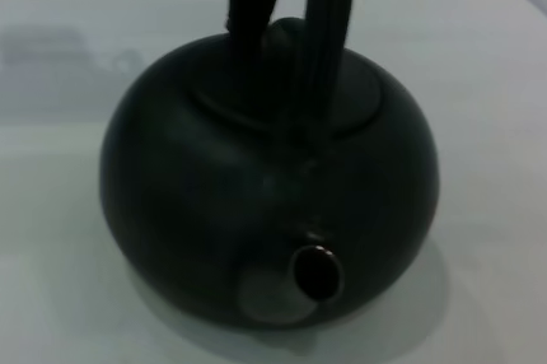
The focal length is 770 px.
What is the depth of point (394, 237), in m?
0.269
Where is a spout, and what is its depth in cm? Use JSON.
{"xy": [276, 297], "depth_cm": 23.6}
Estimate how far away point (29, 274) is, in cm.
32.4
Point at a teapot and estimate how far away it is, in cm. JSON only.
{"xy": [271, 171], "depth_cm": 25.2}
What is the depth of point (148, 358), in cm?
29.5
